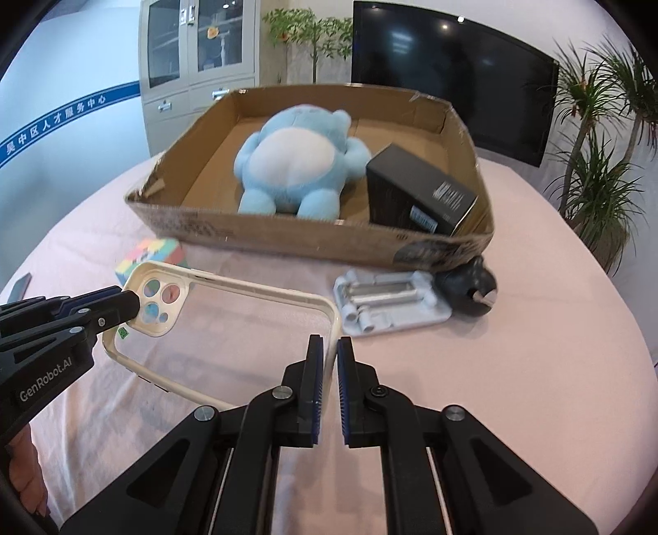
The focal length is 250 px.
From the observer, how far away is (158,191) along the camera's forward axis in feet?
0.924

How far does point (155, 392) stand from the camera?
152 millimetres

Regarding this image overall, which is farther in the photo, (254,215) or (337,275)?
(337,275)

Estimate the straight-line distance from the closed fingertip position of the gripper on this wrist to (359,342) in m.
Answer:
0.081

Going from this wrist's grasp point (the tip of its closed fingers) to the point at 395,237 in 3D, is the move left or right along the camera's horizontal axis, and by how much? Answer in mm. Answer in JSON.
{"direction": "right", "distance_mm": 53}

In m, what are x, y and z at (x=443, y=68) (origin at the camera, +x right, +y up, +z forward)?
(0.525, 0.915, 0.784)

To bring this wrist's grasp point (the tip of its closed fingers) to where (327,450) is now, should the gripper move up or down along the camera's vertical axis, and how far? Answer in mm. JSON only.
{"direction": "down", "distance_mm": 81}

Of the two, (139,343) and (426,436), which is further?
(139,343)

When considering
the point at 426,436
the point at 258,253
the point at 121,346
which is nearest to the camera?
the point at 426,436

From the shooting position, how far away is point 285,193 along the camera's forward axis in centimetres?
24.9

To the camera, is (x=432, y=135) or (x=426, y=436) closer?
(x=426, y=436)

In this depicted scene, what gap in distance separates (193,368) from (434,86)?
1294 millimetres

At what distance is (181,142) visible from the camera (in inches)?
12.13

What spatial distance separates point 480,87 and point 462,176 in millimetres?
1024

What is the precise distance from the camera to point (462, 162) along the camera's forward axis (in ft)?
0.973

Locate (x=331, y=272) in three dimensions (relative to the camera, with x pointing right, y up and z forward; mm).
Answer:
(5, -1, 262)

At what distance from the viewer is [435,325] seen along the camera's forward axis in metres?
0.218

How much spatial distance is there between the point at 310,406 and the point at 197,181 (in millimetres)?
398

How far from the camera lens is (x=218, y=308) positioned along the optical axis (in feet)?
0.731

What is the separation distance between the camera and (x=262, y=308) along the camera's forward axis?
0.737 feet

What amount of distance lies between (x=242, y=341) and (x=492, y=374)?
0.219 meters

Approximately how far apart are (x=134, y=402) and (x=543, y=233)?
68.6 centimetres

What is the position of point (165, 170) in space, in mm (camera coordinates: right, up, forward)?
(-230, 144, 290)

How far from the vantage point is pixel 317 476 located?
124 millimetres

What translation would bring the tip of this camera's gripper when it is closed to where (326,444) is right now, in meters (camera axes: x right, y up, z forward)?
(-0.001, -0.078, 0.012)

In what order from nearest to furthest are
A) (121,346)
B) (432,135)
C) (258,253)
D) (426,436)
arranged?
(426,436)
(121,346)
(258,253)
(432,135)
